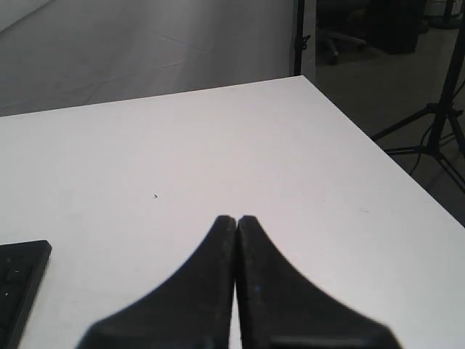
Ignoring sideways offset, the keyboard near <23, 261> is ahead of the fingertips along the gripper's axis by 18.5 cm.
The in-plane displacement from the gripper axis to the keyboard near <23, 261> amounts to 19.4 cm left and 13.3 cm down.
